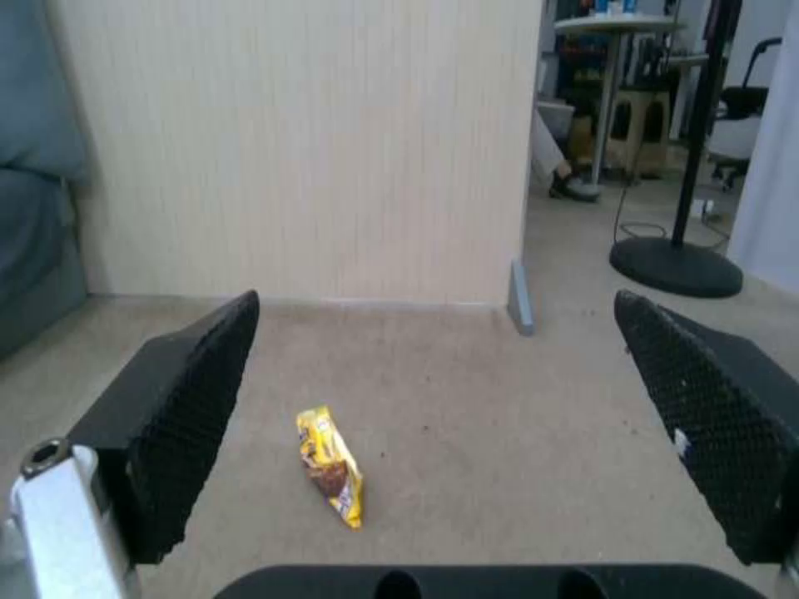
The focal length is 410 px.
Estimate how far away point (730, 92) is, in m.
2.550
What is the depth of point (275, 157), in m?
1.070
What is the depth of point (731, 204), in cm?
232.0
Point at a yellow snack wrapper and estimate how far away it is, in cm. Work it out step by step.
Position in the image: (331, 467)
Opposite edges: (303, 412), (360, 523)
Size in the image = sqrt((360 - 303)^2 + (523 - 412)^2) = 125 px
Real size: about 18.5 cm
Distance from the camera = focal length * real size / size in the image = 410 * 18.5 / 125 = 60.7 cm
